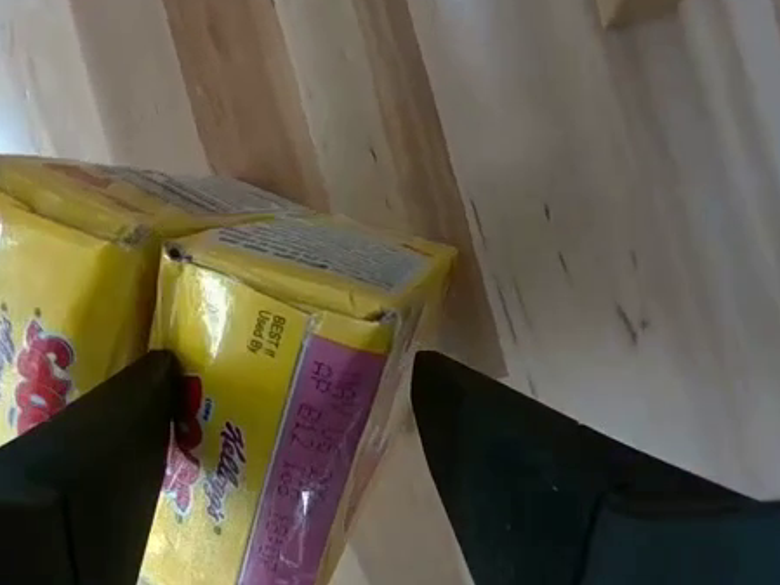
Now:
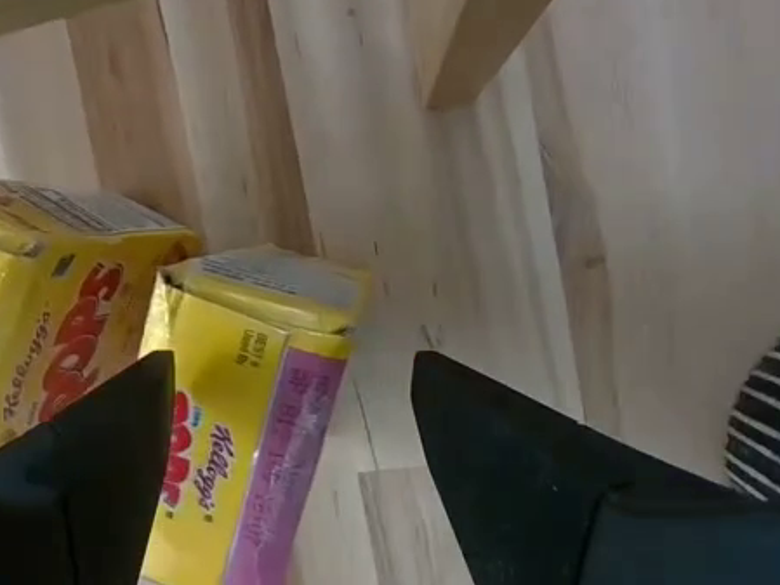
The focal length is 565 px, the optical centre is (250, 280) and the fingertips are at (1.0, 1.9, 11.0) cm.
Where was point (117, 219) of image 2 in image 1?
[232, 200]
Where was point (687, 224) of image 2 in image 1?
out of view
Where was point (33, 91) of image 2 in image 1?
[134, 78]
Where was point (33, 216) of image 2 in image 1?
[135, 197]
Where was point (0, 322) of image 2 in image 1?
[102, 325]
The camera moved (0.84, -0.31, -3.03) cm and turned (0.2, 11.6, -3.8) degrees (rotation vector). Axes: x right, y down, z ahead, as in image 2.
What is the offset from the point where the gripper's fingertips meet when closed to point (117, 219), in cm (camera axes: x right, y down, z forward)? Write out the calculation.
Same point in image 1: (232, 200)
Lens distortion: small
Without the rotation = (232, 200) rotated by (-0.2, -11.6, 3.8) degrees = (121, 195)
Shift in y = 195 - 219 = -24 px
Pixels from centre = 195 - 280 = -85 px
Depth = (focal length * move down - pixels from centre * move ahead) / shift = (565 * (-0.31) - (-85) * (-3.03)) / (-24) = (-175.15 - 257.55) / (-24) = -432.7 / (-24) = 18.0 cm
Right of the camera = (x - centre x) * depth / focal length = (117 - 250) * 18.0 / 565 = -4.2 cm
Down from the camera = (y - centre y) * depth / focal length = (219 - 280) * 18.0 / 565 = -1.9 cm
Offset = (right, down, depth) - fingertips = (-4.2, -1.9, 18.0) - (1.0, 1.9, 11.0) = (-5.2, -3.8, 7.0) cm
Would the fingertips close on that exact spot? no
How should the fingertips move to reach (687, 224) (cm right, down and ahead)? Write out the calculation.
Same point in image 1: out of view, so can't triangulate
Depth by eye: about 20.1 cm
Right of the camera: about 15.8 cm
Down from the camera: about -2.0 cm
Offset = (right, down, depth) - fingertips = (15.8, -2.0, 20.1) - (1.0, 1.9, 11.0) = (14.8, -3.9, 9.1) cm
Would the fingertips close on that exact spot? no
